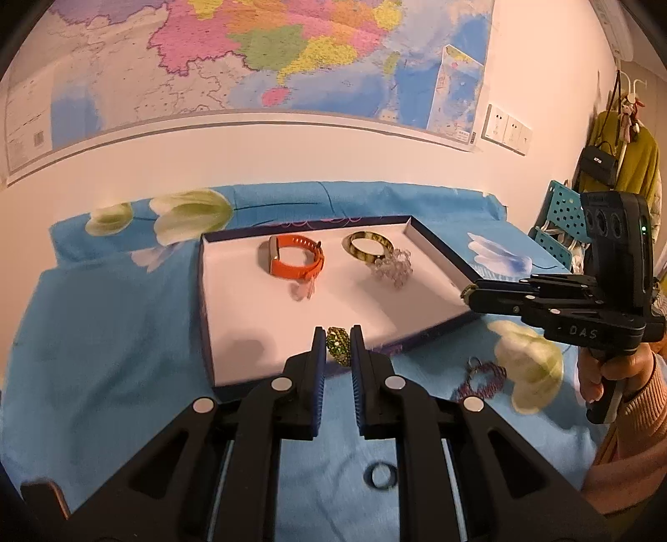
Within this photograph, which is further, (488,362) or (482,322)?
(482,322)

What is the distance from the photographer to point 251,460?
4.7 cm

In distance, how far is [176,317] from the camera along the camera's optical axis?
7.82 inches

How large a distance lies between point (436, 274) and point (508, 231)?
34.2 centimetres

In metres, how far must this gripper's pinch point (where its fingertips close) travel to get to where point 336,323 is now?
0.102

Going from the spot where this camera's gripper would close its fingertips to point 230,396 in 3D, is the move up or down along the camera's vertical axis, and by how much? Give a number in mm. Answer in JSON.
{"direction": "down", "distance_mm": 51}

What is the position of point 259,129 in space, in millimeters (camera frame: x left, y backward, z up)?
(106, -306, 193)

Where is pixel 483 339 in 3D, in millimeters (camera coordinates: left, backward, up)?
(-160, -238, -77)

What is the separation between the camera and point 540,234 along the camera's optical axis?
2.641 feet

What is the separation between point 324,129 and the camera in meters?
0.343

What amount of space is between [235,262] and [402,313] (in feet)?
0.623

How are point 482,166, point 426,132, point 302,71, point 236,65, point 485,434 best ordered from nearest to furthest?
point 485,434 → point 236,65 → point 302,71 → point 426,132 → point 482,166

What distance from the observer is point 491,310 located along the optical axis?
166mm

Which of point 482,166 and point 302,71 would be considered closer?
point 302,71

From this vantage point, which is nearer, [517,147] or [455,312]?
[455,312]

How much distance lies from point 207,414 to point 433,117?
51.2 cm

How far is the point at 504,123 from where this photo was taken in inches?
17.67

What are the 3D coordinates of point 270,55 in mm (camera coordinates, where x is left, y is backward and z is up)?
(85, -242, 279)

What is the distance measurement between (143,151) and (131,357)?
26.8 cm

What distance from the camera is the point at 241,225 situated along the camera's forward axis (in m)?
0.359

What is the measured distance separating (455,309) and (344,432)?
0.186m

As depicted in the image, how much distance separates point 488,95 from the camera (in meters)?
0.391

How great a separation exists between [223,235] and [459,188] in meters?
0.509

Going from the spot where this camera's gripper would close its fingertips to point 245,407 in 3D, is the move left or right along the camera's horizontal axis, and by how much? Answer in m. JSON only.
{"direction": "left", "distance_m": 0.027}

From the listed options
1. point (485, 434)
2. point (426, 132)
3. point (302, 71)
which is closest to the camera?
point (485, 434)

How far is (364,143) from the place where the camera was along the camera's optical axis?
38.2 cm

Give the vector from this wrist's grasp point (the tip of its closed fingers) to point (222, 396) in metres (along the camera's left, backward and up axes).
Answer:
(0.075, -0.014, -0.051)
